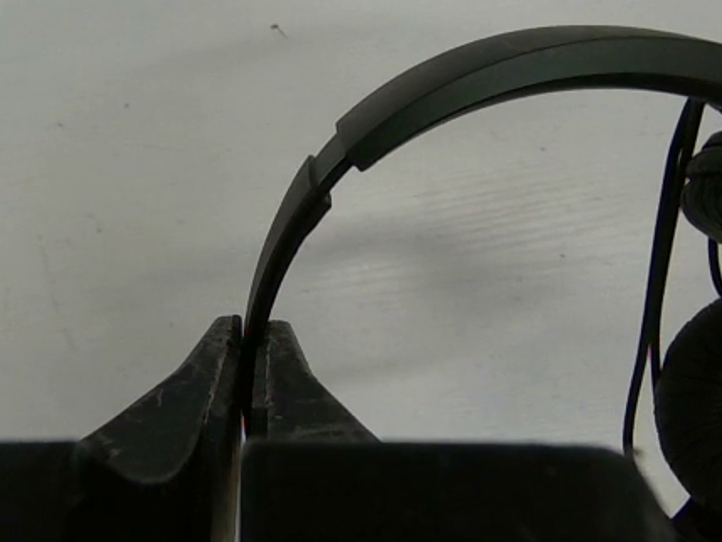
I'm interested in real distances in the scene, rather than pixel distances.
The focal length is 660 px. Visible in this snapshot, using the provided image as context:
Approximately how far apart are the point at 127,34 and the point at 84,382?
186mm

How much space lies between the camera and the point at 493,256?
34.7 cm

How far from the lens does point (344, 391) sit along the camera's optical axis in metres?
0.338

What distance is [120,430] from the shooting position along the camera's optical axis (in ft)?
0.268

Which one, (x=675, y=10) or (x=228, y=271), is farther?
(x=675, y=10)

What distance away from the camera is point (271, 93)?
1.121 feet

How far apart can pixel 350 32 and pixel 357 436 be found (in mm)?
301

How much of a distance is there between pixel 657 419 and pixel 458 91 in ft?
0.424

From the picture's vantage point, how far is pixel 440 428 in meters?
0.341

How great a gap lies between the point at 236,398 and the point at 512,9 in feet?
0.989

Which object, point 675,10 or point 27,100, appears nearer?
point 27,100

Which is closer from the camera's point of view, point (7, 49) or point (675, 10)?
point (7, 49)

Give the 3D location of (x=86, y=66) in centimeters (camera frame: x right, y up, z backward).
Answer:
(-14.6, 10.9, -33.5)

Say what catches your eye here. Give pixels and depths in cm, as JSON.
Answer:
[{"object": "headband", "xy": [493, 59], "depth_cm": 10.7}]

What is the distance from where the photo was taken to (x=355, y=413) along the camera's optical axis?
1.110 ft

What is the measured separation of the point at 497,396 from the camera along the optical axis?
1.128ft

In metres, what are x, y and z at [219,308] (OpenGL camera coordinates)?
(-0.073, -0.020, -0.335)

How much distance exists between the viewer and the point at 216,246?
337 millimetres
